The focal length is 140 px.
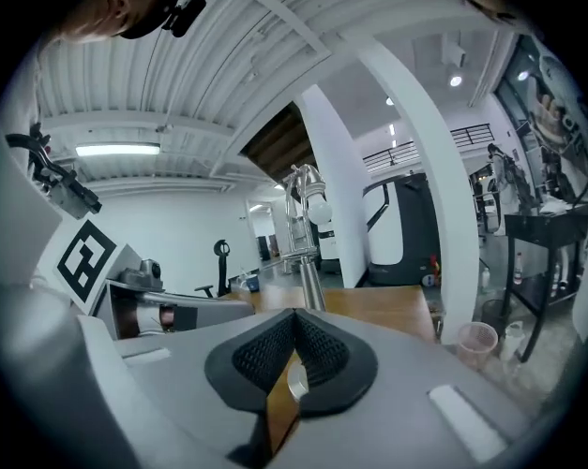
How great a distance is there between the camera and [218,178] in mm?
3251

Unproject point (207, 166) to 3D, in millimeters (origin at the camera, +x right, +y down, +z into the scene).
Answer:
(-2002, -1594, 2811)

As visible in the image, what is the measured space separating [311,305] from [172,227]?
3.680 meters

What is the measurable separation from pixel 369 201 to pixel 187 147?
10.351ft

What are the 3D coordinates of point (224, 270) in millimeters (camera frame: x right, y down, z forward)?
(-730, 374, 1377)

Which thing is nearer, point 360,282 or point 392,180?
point 392,180

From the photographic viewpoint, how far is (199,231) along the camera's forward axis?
3.101 m

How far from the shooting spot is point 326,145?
146.1cm

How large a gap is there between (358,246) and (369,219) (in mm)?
363

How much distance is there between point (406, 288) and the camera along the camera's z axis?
0.437 metres

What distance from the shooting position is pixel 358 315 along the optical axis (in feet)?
1.301

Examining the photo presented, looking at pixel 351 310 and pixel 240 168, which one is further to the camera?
pixel 240 168

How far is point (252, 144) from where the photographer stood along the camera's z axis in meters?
2.336

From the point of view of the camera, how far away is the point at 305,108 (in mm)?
1344

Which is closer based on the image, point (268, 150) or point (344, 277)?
point (344, 277)

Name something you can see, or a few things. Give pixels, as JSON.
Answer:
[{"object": "lamp", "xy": [303, 240]}]

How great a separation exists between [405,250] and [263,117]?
7.822 feet

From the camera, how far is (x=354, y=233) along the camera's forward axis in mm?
1543
